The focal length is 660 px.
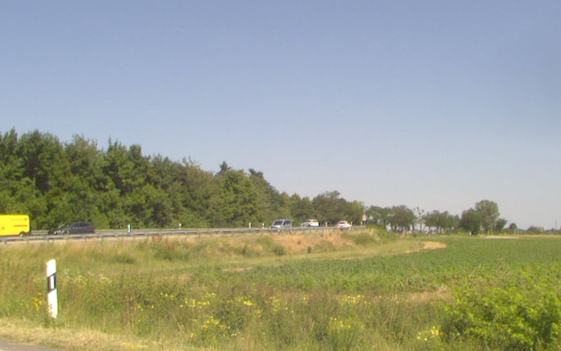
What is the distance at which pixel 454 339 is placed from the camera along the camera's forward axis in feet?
30.9

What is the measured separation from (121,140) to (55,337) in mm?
68079

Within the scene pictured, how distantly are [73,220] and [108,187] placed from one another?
275 inches

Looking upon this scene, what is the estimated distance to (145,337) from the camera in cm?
1088

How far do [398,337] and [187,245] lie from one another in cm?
4570

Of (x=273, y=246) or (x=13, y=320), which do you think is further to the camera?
(x=273, y=246)

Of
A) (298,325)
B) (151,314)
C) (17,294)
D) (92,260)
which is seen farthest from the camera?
(92,260)

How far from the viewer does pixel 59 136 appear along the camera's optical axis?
223ft

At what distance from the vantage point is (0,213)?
57.6m

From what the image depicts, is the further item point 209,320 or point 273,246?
point 273,246

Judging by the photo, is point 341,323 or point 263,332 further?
point 263,332

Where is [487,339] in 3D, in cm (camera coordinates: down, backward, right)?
(200, -833, 262)

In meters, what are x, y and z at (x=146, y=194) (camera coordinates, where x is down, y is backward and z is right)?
(2.12, -73.26, -14.90)

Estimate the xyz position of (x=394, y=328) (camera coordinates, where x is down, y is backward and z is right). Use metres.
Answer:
(2.18, -9.72, 1.67)

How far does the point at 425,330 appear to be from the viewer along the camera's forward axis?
10.1 metres

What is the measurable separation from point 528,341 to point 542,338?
35cm

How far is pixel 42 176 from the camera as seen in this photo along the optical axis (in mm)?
68900

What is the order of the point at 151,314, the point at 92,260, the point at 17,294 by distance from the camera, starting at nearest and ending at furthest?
the point at 151,314
the point at 17,294
the point at 92,260

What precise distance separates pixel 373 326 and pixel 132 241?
43584 mm

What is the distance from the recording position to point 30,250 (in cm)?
3666

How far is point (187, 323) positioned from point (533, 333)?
5.68 metres

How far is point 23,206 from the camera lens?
59.8 metres

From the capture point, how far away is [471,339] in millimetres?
9147
